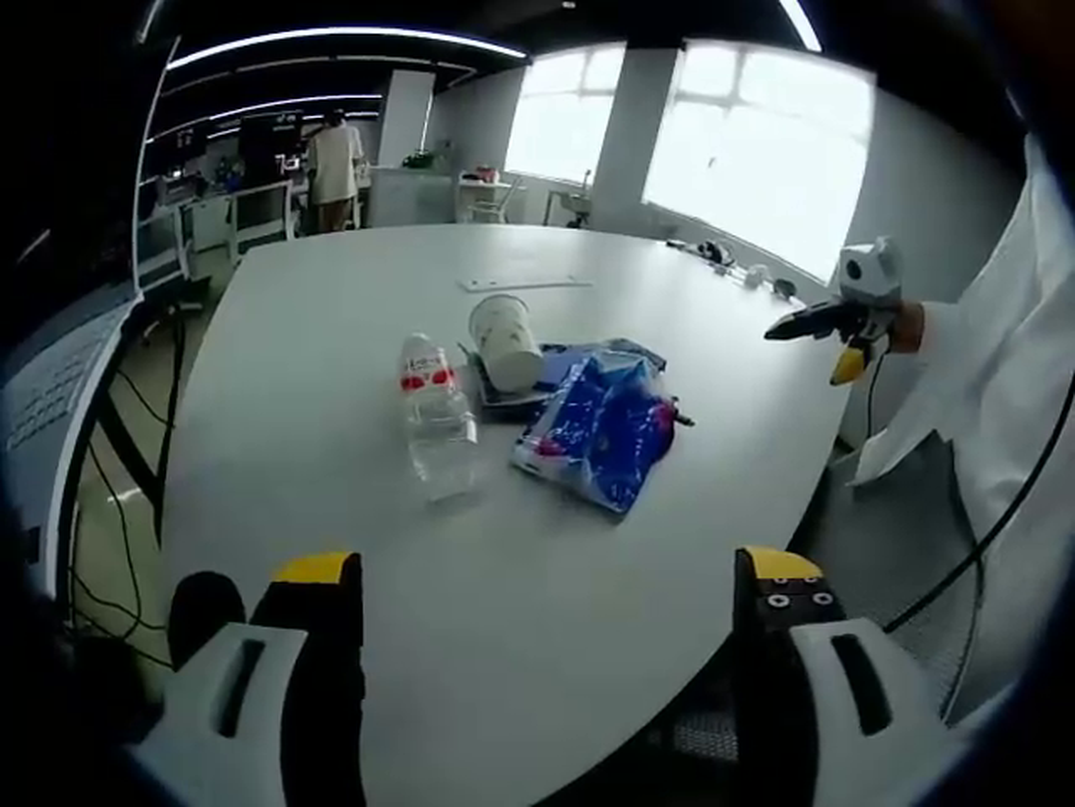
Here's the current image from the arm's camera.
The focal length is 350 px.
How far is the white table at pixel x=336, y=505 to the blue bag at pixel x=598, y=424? Roughly 21.7cm.
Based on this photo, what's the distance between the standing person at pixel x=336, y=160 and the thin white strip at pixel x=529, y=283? I'd say 239.6cm.
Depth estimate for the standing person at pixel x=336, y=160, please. The depth is 178.0cm.
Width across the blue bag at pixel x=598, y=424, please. Approximately 11.6cm.
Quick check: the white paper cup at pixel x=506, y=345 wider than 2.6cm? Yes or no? Yes.
